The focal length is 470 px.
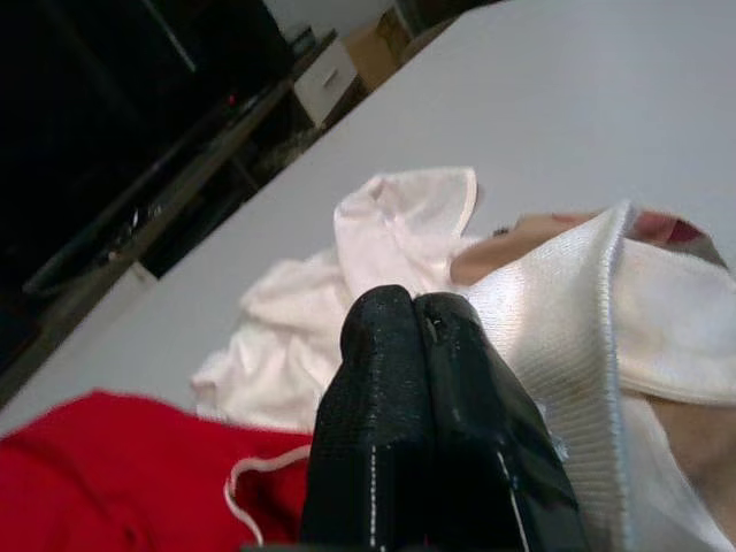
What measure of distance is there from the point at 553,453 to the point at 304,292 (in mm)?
345

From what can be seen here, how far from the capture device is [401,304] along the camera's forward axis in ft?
0.278

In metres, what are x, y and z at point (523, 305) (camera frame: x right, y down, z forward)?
(0.035, 0.006, 0.109)

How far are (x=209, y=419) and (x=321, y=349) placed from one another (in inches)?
4.10

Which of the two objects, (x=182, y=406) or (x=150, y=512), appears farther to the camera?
(x=182, y=406)

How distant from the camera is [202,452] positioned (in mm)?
337

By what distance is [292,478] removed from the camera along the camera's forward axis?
231 millimetres

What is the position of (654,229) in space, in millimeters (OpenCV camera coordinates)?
(159, -28, 262)

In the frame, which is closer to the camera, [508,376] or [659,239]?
[508,376]

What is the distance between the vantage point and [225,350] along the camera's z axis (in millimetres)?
407

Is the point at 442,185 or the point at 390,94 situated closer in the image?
the point at 442,185

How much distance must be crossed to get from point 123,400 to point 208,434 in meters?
0.157

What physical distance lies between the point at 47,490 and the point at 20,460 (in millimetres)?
69

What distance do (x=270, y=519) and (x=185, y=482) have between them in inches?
5.19

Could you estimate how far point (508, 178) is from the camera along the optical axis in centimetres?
40.3

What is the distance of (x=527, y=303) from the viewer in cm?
10.9

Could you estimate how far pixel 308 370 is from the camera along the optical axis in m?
0.344

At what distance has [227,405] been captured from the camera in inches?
14.18

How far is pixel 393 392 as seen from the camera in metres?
0.062

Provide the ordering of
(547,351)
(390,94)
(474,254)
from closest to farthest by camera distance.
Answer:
(547,351) < (474,254) < (390,94)

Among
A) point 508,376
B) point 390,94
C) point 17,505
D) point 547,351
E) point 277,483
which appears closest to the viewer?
point 508,376

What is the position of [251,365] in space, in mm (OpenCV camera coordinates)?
(-100, 71, 381)

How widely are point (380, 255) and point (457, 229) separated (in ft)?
0.222
